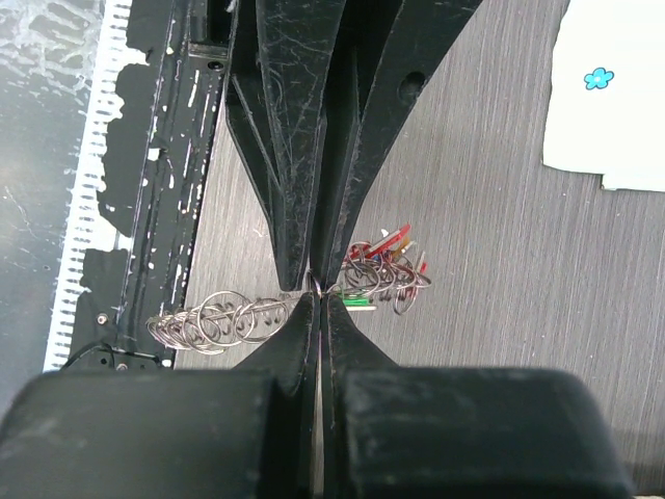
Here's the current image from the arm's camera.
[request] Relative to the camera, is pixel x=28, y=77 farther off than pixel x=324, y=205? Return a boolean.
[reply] true
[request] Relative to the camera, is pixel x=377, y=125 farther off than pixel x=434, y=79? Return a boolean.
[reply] false
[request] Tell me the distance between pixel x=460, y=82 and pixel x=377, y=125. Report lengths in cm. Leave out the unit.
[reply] 35.9
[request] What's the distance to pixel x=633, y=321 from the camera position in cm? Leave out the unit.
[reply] 43.5
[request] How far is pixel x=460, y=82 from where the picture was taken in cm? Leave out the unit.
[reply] 42.7
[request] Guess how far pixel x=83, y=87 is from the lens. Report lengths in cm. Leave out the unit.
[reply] 41.2
